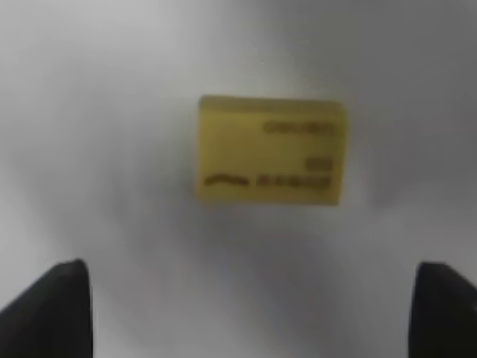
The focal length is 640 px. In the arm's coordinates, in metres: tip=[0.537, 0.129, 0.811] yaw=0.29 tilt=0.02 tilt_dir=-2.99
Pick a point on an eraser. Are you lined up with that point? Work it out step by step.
Eraser: pixel (265, 150)
Where the gripper would land: (250, 226)
Error right in the picture ≈ 0.003 m
Error up in the picture ≈ 0.024 m
Picture right, in the arm's axes = (cos(yaw), sin(yaw)) = (cos(0.29), sin(0.29)) = (0.958, 0.286)
Picture up, in the arm's axes = (-sin(yaw), cos(yaw)) = (-0.286, 0.958)
Move = error right × picture right + error up × picture up = 0.003 × (0.958, 0.286) + 0.024 × (-0.286, 0.958) = (-0.004, 0.024) m
Goal = tip + move = (0.537, 0.129) + (-0.004, 0.024) = (0.533, 0.153) m
Distance to move = √((-0.004)² + 0.024²) = 0.024 m
Lined up (within 0.02 m)? 0.024 ≥ 0.02, so no
